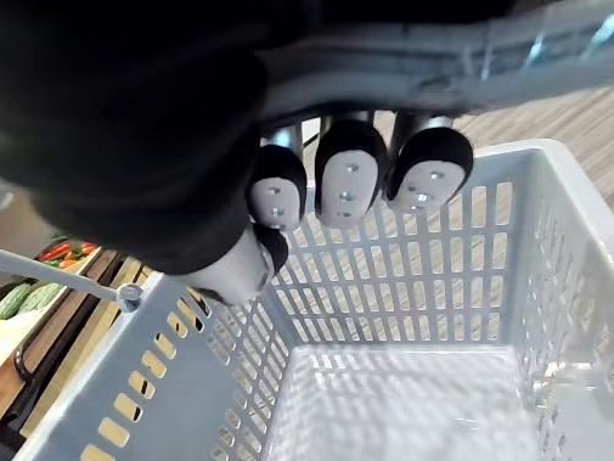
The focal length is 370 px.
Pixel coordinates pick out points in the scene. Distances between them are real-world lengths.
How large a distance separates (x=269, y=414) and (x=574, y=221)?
0.288 m

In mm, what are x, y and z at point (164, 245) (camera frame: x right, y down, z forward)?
(-27, 3, 68)

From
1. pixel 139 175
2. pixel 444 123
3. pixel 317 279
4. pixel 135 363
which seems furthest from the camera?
pixel 317 279

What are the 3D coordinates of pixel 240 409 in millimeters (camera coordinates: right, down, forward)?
(-56, 151, 303)

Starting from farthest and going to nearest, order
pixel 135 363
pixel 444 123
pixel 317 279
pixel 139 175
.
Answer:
pixel 317 279
pixel 135 363
pixel 444 123
pixel 139 175

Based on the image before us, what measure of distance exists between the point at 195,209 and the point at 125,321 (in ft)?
0.592

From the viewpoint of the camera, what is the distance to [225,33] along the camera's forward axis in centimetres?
5.3

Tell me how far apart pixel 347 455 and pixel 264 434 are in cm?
7.4

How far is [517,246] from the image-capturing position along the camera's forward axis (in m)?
0.265

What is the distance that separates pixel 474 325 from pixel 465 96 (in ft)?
0.996

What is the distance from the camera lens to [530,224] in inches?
9.67

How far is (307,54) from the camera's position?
6.6cm

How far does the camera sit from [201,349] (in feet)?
0.866

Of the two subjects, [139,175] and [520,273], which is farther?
[520,273]

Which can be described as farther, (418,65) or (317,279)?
(317,279)

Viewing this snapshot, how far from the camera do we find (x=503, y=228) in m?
0.269

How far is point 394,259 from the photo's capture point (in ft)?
1.007

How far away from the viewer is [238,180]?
0.228ft

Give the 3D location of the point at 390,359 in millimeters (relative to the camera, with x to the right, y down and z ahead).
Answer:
(81, 125, 363)

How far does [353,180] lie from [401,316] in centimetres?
28.1

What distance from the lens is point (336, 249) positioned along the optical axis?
1.034ft

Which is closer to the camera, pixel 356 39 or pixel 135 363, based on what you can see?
pixel 356 39

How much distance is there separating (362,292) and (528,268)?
12.6 centimetres
